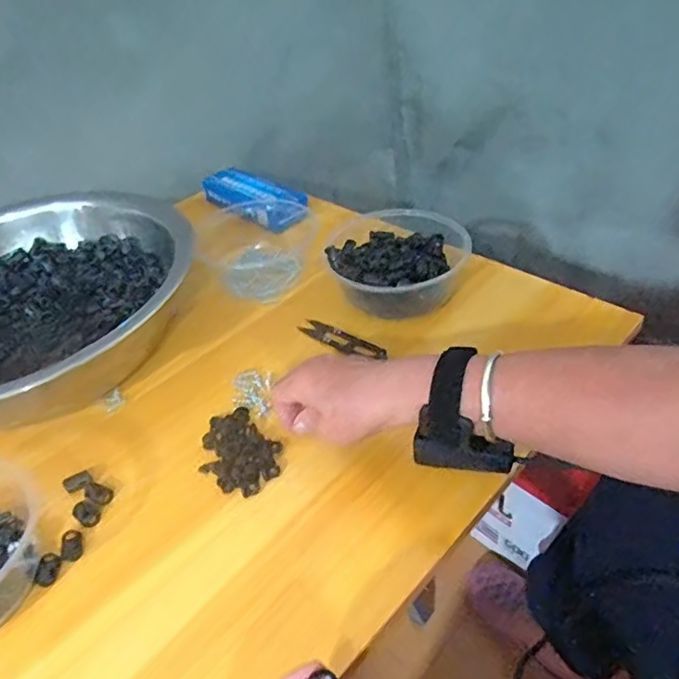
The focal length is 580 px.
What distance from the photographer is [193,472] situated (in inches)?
17.72

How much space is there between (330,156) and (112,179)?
364mm

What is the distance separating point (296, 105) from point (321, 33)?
10.8cm

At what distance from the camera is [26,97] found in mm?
666

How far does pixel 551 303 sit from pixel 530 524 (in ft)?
1.202

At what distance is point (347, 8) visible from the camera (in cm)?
82.9

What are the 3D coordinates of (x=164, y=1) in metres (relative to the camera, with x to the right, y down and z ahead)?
(-0.221, -0.428, 0.736)

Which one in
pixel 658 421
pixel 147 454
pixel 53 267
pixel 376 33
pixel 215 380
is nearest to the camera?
pixel 658 421

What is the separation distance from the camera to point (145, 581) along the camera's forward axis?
38.6 centimetres

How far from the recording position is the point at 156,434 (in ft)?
1.602

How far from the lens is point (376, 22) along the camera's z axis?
84.6 centimetres

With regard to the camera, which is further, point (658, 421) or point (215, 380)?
point (215, 380)

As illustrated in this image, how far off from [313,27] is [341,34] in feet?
0.146

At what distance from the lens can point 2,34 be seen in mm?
627

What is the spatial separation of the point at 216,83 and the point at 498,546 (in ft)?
2.638

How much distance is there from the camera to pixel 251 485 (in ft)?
1.433

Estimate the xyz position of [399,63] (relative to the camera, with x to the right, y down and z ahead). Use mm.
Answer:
(91, -422, 890)

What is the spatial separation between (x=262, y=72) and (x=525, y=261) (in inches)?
21.74

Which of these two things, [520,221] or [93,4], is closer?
[93,4]

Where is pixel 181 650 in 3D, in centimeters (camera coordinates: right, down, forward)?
(-9.5, 18.8, 35.1)

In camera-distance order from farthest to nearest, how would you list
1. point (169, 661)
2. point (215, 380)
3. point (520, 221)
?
point (520, 221) > point (215, 380) > point (169, 661)

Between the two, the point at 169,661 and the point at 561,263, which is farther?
the point at 561,263

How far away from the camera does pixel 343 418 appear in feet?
1.323
